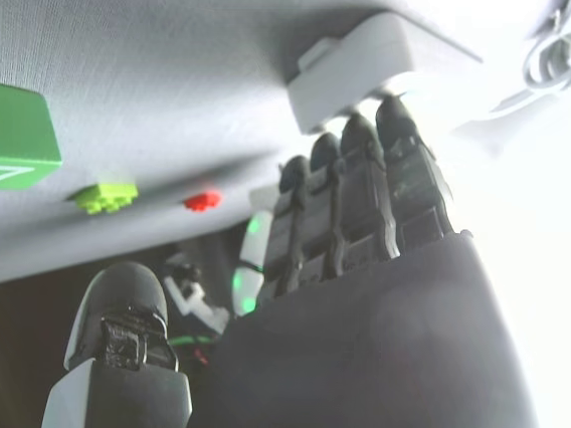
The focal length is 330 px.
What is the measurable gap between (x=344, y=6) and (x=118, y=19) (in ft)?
0.281

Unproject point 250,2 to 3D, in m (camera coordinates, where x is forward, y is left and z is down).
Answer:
(0.121, 0.012, -0.074)

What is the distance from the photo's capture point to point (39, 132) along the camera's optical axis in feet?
0.417

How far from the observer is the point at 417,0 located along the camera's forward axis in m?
0.150

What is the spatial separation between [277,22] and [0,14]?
8.9 centimetres

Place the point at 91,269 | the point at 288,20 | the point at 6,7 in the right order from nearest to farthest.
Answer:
the point at 6,7 < the point at 288,20 < the point at 91,269

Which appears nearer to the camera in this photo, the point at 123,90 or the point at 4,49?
the point at 4,49

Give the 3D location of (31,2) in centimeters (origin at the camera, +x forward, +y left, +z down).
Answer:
(9.4, 6.9, -5.8)

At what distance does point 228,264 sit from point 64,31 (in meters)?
0.796

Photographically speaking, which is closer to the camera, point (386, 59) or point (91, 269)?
point (386, 59)

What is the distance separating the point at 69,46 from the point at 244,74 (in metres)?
0.072

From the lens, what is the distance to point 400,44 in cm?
14.6

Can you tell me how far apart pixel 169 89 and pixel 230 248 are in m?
0.755

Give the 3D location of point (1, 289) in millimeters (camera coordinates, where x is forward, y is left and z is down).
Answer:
(604, 511, 137)

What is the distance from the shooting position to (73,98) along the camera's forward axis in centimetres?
14.3

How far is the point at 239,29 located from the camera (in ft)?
0.435

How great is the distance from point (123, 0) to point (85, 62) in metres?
0.032

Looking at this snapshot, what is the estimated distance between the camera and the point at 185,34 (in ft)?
0.415

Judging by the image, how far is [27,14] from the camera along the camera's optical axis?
0.320 ft

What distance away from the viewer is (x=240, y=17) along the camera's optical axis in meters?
0.127

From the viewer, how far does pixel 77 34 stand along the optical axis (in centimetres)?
11.1

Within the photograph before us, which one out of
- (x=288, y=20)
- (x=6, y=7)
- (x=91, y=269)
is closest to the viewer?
(x=6, y=7)

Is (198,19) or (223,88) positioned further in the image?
(223,88)
